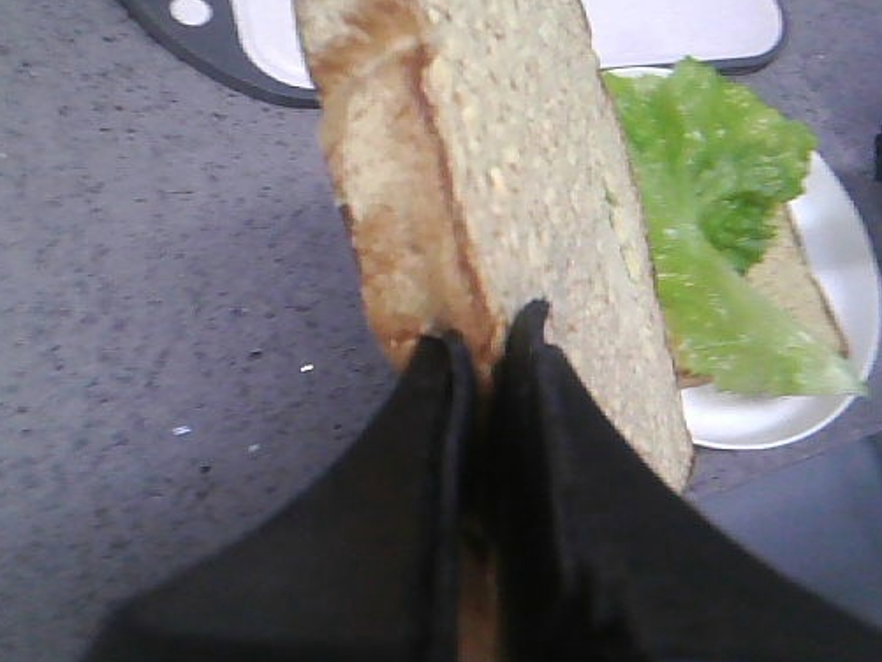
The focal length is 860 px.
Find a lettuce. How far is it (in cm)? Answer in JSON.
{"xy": [720, 159], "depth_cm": 37.3}
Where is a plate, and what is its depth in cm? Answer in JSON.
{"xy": [726, 421], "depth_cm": 35.4}
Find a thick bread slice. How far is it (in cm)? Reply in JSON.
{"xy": [470, 132], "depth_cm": 12.8}
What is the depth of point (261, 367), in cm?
31.1
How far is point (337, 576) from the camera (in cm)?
6.4
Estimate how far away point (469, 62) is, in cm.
13.3
